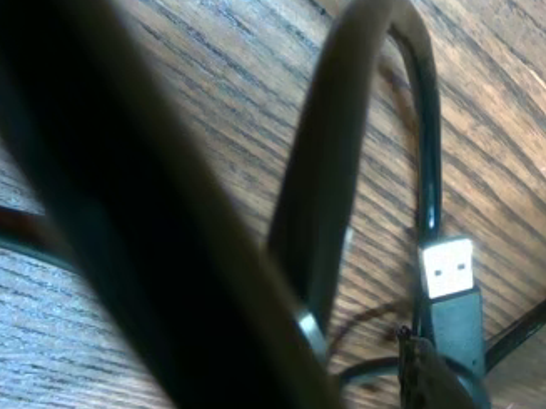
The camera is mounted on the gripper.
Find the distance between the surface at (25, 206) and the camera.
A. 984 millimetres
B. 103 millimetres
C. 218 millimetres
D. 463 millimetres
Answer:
B.
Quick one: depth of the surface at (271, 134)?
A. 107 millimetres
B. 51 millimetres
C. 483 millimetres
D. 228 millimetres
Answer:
A.
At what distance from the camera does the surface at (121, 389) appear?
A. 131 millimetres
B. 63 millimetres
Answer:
A.
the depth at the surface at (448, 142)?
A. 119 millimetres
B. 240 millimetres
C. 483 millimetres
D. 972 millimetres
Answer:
A.
